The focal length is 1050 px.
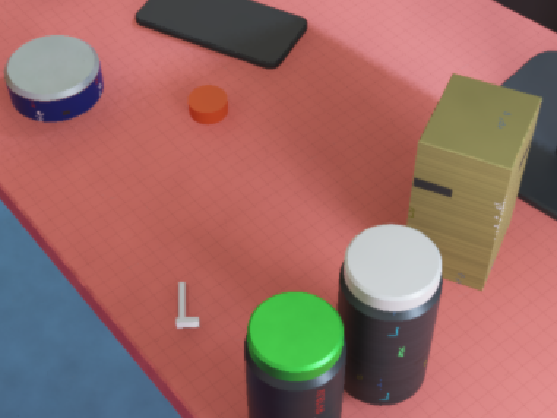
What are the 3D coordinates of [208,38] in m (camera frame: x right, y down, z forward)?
(-0.066, -0.159, 0.992)

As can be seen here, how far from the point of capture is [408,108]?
3.085ft

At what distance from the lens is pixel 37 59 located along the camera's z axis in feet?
3.072

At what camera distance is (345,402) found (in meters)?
0.749

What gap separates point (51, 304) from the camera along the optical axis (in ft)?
6.408

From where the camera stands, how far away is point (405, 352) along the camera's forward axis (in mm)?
691

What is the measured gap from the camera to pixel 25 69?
928 mm

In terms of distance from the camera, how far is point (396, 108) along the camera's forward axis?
3.086ft

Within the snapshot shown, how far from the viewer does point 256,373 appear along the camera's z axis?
0.641 metres

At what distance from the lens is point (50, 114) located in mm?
921
